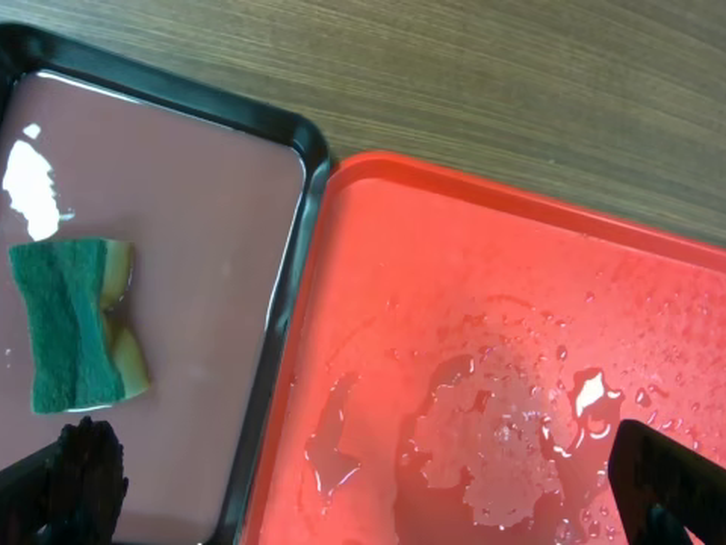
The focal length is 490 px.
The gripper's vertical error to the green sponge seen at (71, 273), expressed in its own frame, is 3.9 cm down.
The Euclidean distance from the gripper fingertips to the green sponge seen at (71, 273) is 22.3 cm.
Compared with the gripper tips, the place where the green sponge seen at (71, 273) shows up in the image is higher.
